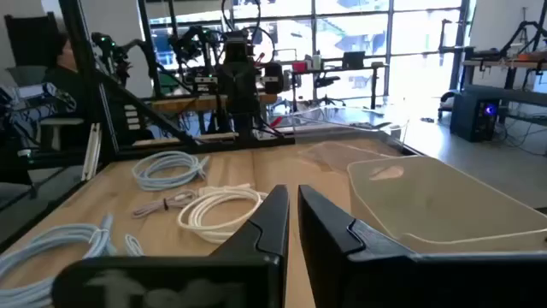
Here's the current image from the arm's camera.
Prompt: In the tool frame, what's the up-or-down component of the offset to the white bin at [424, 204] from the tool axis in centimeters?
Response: down: 16.6 cm

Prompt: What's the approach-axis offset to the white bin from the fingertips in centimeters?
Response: 27.5 cm

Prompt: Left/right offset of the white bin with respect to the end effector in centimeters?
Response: right: 22.2 cm

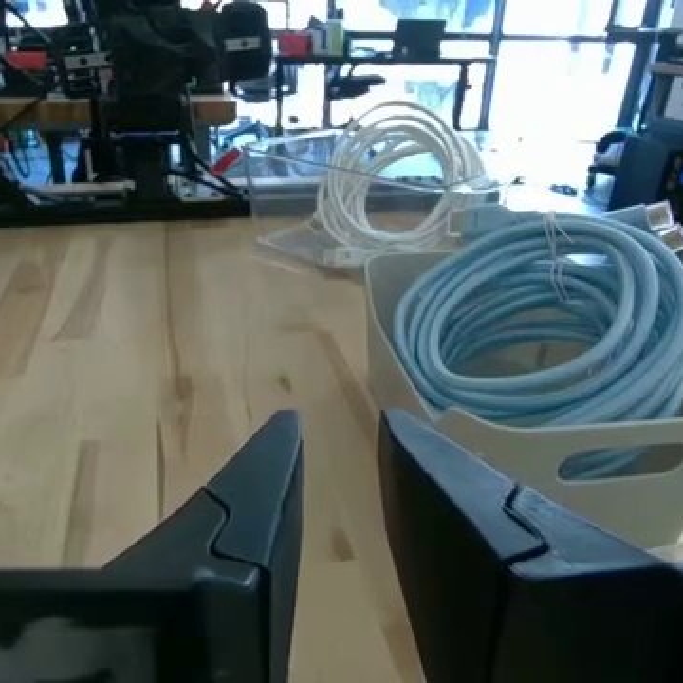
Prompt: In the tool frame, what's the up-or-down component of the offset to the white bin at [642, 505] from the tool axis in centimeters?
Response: down: 10.5 cm

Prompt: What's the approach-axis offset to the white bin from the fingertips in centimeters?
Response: 12.9 cm

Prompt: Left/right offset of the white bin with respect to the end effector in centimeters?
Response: right: 14.0 cm

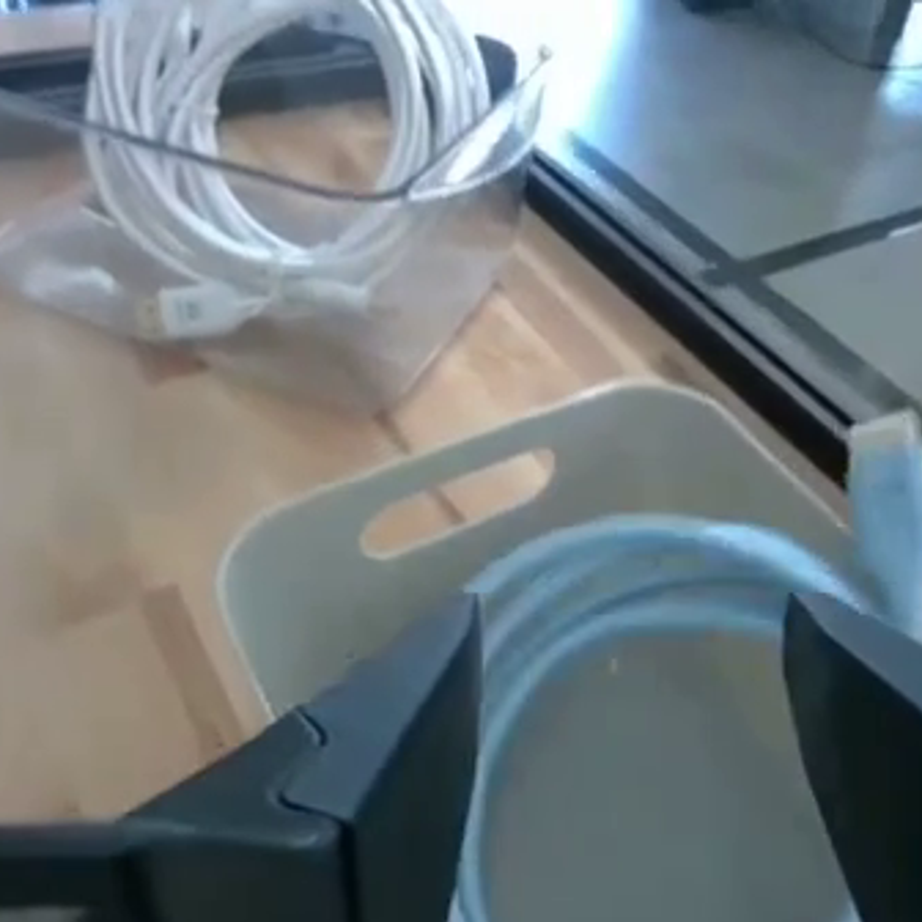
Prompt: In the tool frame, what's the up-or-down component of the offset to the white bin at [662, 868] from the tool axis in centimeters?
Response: down: 12.0 cm

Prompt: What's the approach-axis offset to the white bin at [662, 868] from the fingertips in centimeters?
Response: 9.0 cm

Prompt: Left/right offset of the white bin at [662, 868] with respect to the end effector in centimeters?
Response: right: 1.4 cm

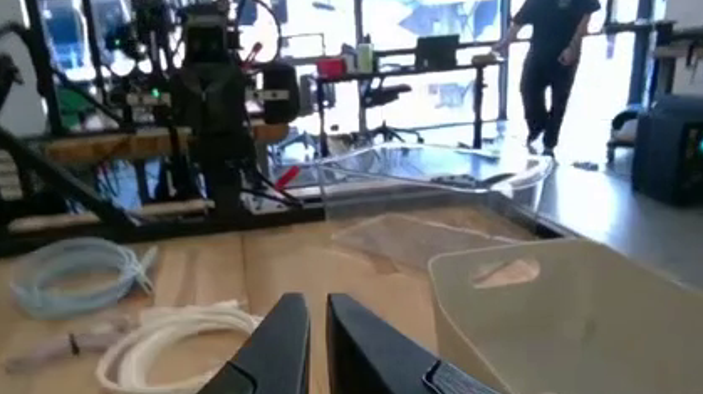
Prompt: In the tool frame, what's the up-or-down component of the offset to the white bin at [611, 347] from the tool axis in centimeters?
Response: down: 16.4 cm

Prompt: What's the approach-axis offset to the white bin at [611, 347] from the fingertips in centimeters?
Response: 24.8 cm

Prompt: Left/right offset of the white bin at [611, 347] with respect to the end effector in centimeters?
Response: right: 23.5 cm

